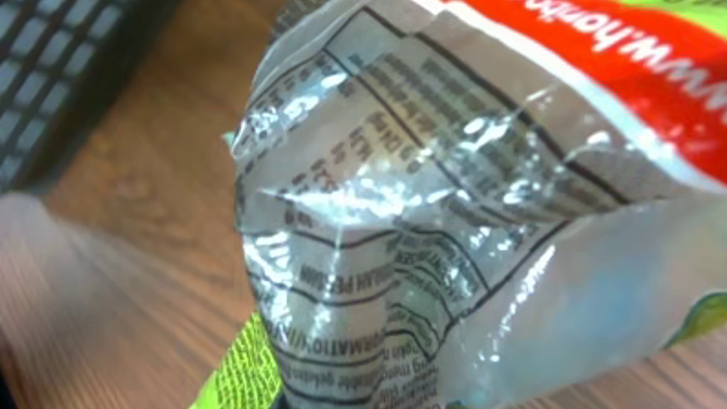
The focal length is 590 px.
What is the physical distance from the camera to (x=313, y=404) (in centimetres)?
6.6

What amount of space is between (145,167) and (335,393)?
0.44 m

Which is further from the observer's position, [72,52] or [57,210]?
[57,210]

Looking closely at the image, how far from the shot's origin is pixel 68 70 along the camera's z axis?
45.4 cm

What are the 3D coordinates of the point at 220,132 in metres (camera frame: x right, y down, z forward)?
(-0.107, -0.054, 0.437)

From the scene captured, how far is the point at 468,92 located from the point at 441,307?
1.01 inches

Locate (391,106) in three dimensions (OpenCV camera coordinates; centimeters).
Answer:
(0.3, -1.2, 7.0)

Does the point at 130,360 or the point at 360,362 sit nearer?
the point at 360,362

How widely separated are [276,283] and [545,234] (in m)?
0.03

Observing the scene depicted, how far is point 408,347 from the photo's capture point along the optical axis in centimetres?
7.0

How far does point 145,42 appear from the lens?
0.49 m

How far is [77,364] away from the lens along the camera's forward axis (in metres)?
0.45

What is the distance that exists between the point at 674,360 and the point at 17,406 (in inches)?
18.48

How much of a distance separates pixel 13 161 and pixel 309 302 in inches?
19.45

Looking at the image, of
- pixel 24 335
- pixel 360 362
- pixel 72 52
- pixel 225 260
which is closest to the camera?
pixel 360 362

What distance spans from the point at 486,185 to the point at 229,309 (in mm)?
352

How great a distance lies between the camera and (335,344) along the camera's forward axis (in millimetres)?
65

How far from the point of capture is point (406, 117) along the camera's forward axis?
0.07 metres

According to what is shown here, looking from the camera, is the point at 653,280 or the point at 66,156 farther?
the point at 66,156

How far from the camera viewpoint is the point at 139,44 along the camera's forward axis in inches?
19.27

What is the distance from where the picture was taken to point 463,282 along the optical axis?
7.1cm

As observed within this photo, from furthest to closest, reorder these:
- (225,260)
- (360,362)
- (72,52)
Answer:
(72,52) > (225,260) > (360,362)

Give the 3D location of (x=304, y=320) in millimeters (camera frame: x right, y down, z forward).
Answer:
(-7, 13, 65)
